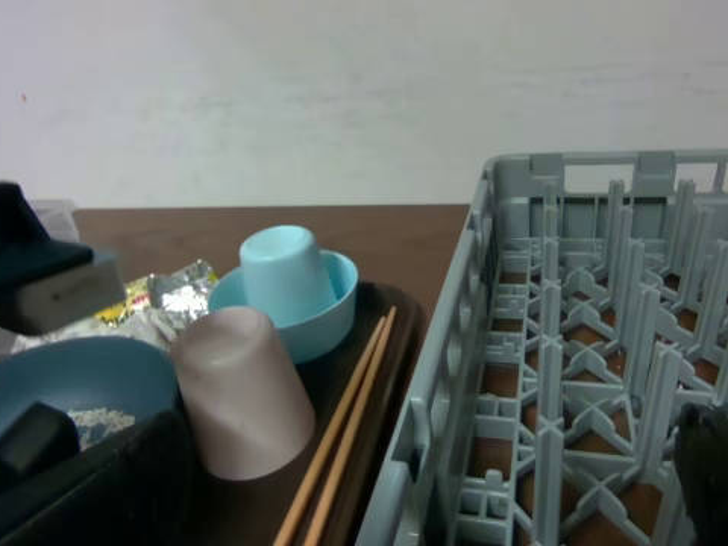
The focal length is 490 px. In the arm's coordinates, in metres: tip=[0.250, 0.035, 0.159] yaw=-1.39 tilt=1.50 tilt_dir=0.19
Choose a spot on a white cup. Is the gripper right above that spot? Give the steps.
White cup: at (246, 396)
Going straight down, the gripper lands: below the image
Gap right in the image ~ -0.110 m
Gap up in the image ~ 0.134 m
Image right, in the arm's axes = (cos(yaw), sin(yaw)) = (cos(-1.39), sin(-1.39)) = (0.180, -0.984)
Image up, in the arm's axes = (-sin(yaw), cos(yaw)) = (0.984, 0.180)
Move = gap right * image right + gap up * image up = -0.110 * (0.180, -0.984) + 0.134 * (0.984, 0.180) = (0.112, 0.132) m
Target = tip + move = (0.250, 0.035) + (0.112, 0.132) = (0.362, 0.167) m
Length of the move = sqrt(0.112**2 + 0.132**2) = 0.173 m
Lined up (within 0.02 m)? 0.173 >= 0.02, so no
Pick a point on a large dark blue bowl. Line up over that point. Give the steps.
Large dark blue bowl: at (94, 372)
Going straight down, the gripper lands: below the image
Gap right in the image ~ -0.247 m
Gap up in the image ~ 0.197 m
Image right, in the arm's axes = (cos(yaw), sin(yaw)) = (cos(-1.39), sin(-1.39)) = (0.180, -0.984)
Image up, in the arm's axes = (-sin(yaw), cos(yaw)) = (0.984, 0.180)
Move = gap right * image right + gap up * image up = -0.247 * (0.180, -0.984) + 0.197 * (0.984, 0.180) = (0.149, 0.279) m
Target = tip + move = (0.250, 0.035) + (0.149, 0.279) = (0.399, 0.314) m
Length of the move = sqrt(0.149**2 + 0.279**2) = 0.316 m
Lined up before the move (within 0.02 m)? 0.316 >= 0.02, so no
